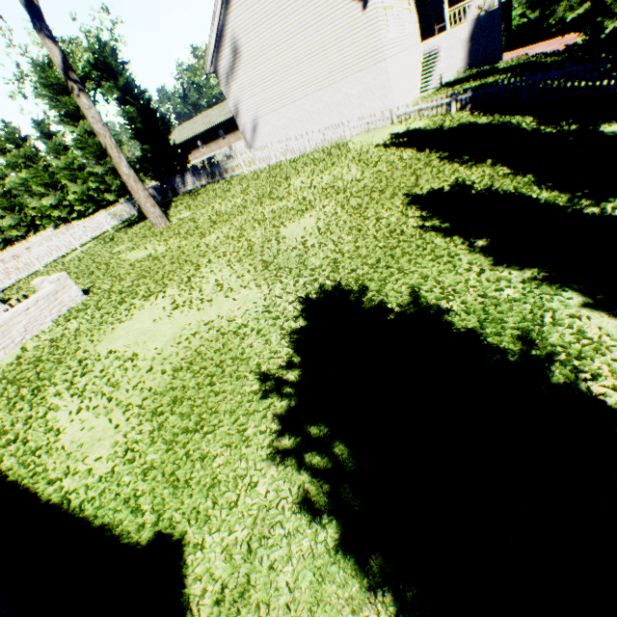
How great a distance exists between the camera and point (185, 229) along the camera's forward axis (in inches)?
510

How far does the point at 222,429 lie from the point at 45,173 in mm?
45199

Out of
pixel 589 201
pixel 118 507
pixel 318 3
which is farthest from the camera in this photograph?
pixel 318 3

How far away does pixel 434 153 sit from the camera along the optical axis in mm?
10336

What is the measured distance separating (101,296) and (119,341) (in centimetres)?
383

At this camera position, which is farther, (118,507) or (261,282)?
(261,282)

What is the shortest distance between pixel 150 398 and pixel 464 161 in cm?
1029

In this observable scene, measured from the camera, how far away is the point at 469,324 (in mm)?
4535

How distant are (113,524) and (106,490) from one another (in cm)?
57

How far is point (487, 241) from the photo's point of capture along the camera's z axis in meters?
6.06

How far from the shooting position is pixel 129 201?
24656 mm

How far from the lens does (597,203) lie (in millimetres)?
6355

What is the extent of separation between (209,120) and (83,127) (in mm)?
22381

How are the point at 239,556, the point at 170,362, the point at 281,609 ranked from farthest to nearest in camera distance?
the point at 170,362, the point at 239,556, the point at 281,609

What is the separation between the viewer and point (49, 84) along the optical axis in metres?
27.5

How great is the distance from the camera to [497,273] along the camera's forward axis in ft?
17.3

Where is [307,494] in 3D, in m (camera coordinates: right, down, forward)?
(-0.02, 1.95, 3.25)

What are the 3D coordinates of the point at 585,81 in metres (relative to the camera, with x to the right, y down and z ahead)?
(10.02, -8.21, 11.16)

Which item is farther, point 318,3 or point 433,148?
point 318,3

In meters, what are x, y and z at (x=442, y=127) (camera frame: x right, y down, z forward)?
(5.67, -7.68, 13.11)

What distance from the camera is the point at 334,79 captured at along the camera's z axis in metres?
17.0

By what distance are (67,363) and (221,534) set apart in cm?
567
